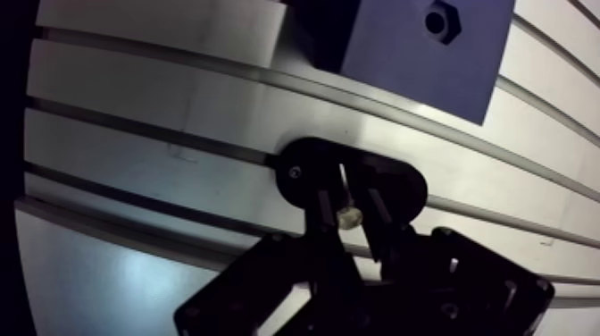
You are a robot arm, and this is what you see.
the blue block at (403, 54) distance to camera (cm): 13.0
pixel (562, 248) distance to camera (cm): 26.2
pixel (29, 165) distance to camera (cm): 20.8
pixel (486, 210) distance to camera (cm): 24.3
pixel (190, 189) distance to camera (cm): 21.8
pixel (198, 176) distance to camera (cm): 21.5
